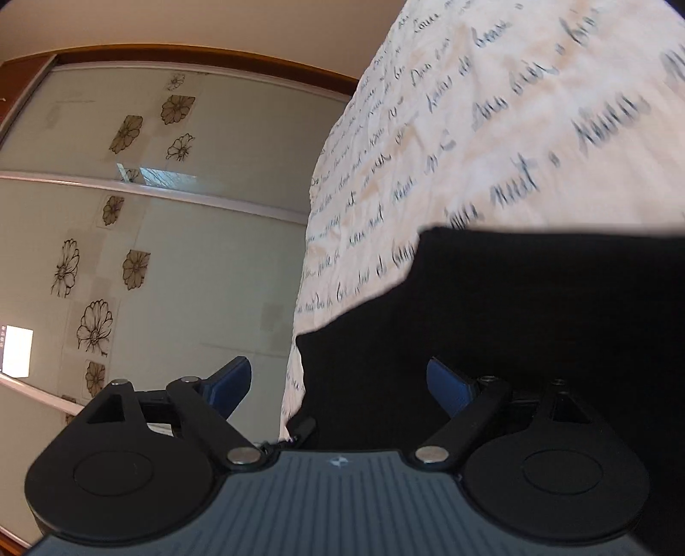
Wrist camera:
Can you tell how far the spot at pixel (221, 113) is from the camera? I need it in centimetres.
111.3 cm
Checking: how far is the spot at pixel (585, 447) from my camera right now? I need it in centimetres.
4.8 cm
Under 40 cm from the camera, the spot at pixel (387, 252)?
yes
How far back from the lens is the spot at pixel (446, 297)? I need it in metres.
0.171 m
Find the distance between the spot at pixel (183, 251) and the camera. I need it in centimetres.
92.7 cm
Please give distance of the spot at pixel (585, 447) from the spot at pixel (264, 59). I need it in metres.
1.638 m
